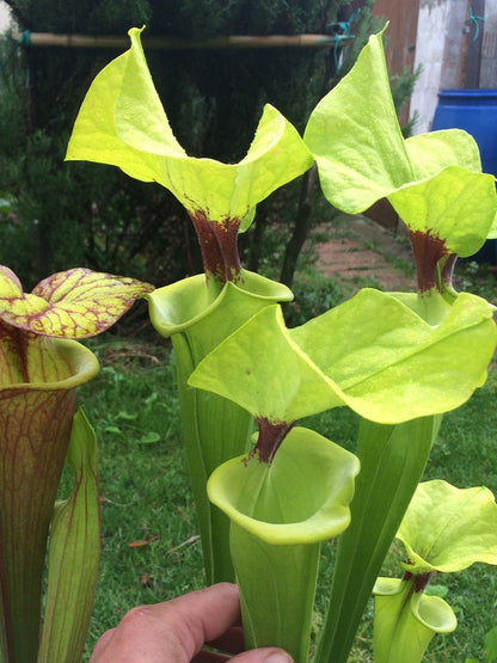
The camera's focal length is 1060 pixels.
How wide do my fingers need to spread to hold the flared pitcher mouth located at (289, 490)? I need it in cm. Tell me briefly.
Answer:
About 8.4 centimetres across.
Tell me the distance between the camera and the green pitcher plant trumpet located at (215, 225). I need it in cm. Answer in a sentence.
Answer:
That's 64.2 centimetres.
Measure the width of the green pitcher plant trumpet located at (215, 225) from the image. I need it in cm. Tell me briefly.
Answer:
Around 12.4 centimetres across.
